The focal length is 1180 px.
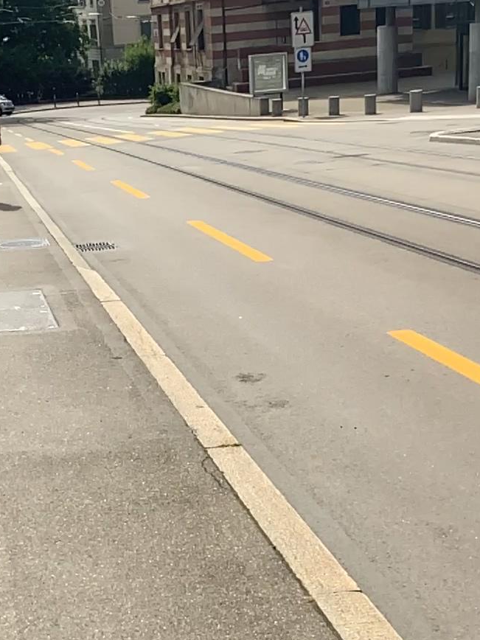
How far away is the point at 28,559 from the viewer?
361cm

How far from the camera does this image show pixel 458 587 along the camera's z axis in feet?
11.6

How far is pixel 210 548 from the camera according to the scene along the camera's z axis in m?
3.69

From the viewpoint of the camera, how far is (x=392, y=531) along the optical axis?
12.9 ft
